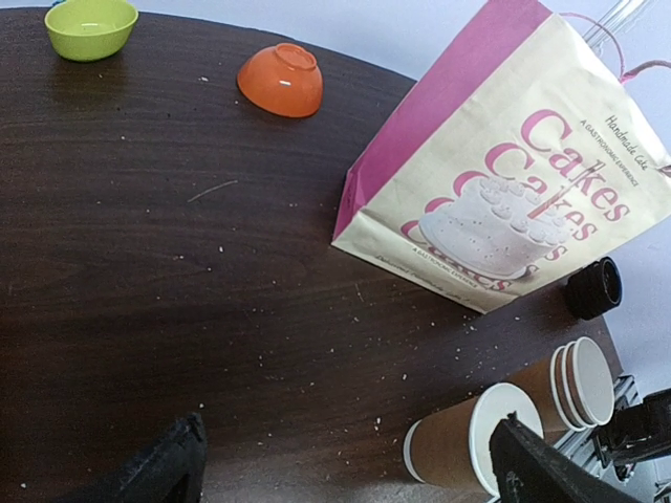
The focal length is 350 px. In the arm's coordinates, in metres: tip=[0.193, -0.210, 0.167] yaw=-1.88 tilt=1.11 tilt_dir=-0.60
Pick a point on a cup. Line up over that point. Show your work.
Cup: pixel (588, 371)
Spot straight below the gripper: (234, 451)
Gap right in the image ≈ 0.272 m
Gap up in the image ≈ 0.054 m
Image right, in the arm's axes = (cos(yaw), sin(yaw)) = (cos(-1.88), sin(-1.88)) = (-0.304, -0.953)
Image up, in the arm's axes = (-sin(yaw), cos(yaw)) = (0.953, -0.304)
Move = gap right · image right + gap up · image up = 0.272 · (-0.304, -0.953) + 0.054 · (0.953, -0.304) = (-0.031, -0.276) m
Target = tip + move = (0.193, -0.210) + (-0.031, -0.276) = (0.162, -0.486) m
Distance to move = √((-0.031)² + (-0.276)²) = 0.278 m
Lined up before the move (within 0.02 m)? 0.278 ≥ 0.02, so no
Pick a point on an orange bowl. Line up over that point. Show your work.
Orange bowl: pixel (280, 81)
Spot straight below the gripper: (234, 451)
Gap right in the image ≈ -0.029 m (as if seen from straight overhead; perspective puts the point's pixel right of the landing spot)
Gap up in the image ≈ 0.372 m
Image right, in the arm's axes = (cos(yaw), sin(yaw)) = (cos(-1.88), sin(-1.88)) = (-0.304, -0.953)
Image up, in the arm's axes = (-sin(yaw), cos(yaw)) = (0.953, -0.304)
Move = gap right · image right + gap up · image up = -0.029 · (-0.304, -0.953) + 0.372 · (0.953, -0.304) = (0.363, -0.085) m
Target = tip + move = (0.193, -0.210) + (0.363, -0.085) = (0.556, -0.295) m
Distance to move = √(0.363² + (-0.085)²) = 0.373 m
Lined up before the move (within 0.02 m)? 0.373 ≥ 0.02, so no
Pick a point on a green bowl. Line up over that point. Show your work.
Green bowl: pixel (78, 42)
Spot straight below the gripper: (234, 451)
Gap right in the image ≈ -0.262 m
Gap up in the image ≈ 0.317 m
Image right, in the arm's axes = (cos(yaw), sin(yaw)) = (cos(-1.88), sin(-1.88)) = (-0.304, -0.953)
Image up, in the arm's axes = (-sin(yaw), cos(yaw)) = (0.953, -0.304)
Move = gap right · image right + gap up · image up = -0.262 · (-0.304, -0.953) + 0.317 · (0.953, -0.304) = (0.382, 0.153) m
Target = tip + move = (0.193, -0.210) + (0.382, 0.153) = (0.575, -0.057) m
Distance to move = √(0.382² + 0.153²) = 0.412 m
Lined up before the move (within 0.02 m)? 0.412 ≥ 0.02, so no
